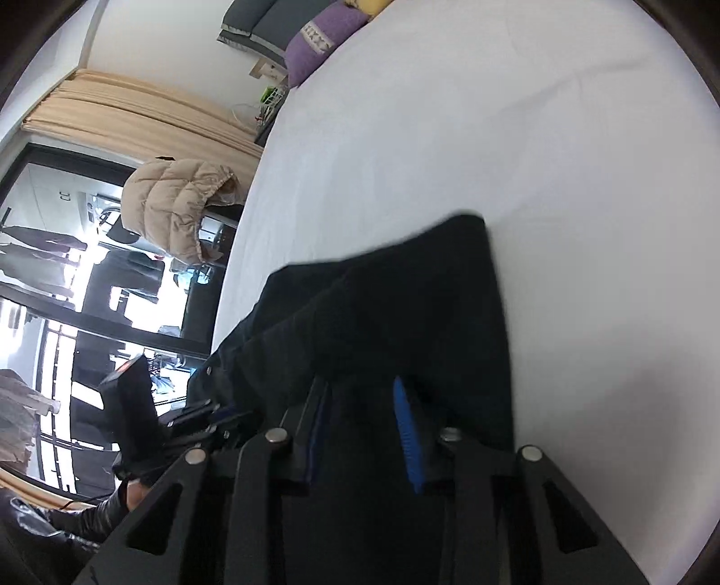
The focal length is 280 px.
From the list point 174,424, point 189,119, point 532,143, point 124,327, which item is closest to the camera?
point 532,143

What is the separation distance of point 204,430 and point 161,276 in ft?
8.417

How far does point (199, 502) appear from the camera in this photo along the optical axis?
5.2 centimetres

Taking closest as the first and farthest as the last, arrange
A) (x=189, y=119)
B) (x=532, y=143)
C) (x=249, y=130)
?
(x=532, y=143) → (x=189, y=119) → (x=249, y=130)

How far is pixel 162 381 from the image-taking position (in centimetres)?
195.9

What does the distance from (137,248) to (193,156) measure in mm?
1238

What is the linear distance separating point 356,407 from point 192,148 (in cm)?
180.7

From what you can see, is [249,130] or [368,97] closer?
[368,97]

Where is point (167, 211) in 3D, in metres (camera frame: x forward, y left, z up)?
(1.022, 0.915, 0.472)

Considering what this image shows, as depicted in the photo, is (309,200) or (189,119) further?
(189,119)

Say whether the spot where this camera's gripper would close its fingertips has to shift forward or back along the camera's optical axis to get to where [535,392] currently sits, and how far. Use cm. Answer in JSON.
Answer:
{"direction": "back", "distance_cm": 3.7}

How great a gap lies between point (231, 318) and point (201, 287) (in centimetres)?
123.0

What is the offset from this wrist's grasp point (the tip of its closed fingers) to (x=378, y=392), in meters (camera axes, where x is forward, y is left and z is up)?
(0.016, -0.008, -0.007)

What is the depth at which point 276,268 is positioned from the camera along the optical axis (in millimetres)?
341

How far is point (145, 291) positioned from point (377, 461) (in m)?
2.808

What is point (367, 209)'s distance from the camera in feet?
0.711

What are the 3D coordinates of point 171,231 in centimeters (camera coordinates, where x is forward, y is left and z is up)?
(106.7, 90.5, 37.8)

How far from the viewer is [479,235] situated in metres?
0.124

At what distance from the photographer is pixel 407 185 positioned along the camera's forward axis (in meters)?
0.185

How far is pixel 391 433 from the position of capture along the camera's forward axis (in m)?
0.134

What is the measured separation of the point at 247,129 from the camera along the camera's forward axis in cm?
156.6

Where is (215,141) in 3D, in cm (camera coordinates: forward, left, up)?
(135.7, 92.8, 108.2)

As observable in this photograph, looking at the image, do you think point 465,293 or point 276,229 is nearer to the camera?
point 465,293

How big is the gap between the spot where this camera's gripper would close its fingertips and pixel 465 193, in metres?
0.122

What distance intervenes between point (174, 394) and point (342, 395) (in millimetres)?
2610

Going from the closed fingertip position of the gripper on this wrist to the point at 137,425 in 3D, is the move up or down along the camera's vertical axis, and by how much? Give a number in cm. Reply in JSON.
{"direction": "down", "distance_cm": 6.4}

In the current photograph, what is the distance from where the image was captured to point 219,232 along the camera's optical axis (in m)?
1.493
